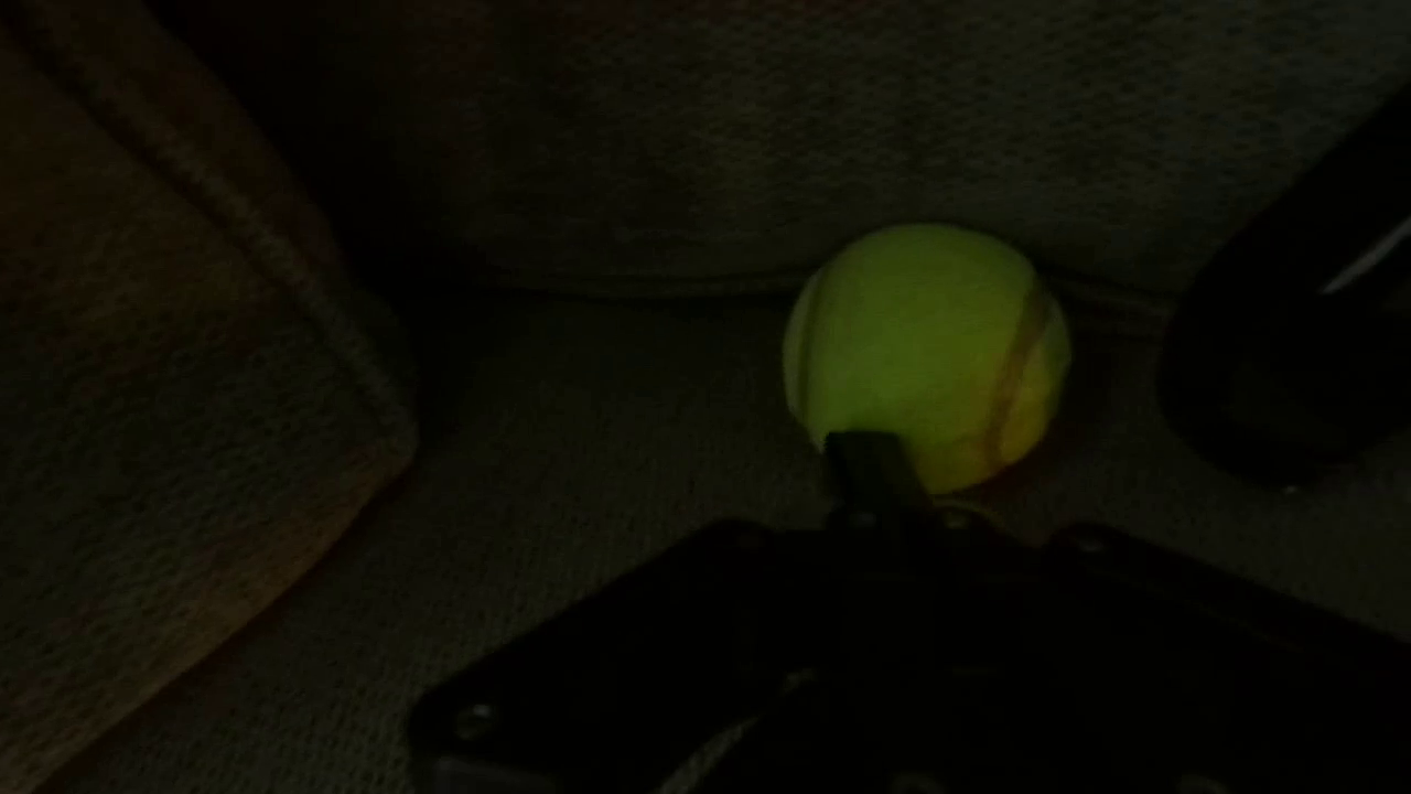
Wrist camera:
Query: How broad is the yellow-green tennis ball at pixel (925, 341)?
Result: approx. 5.8 cm
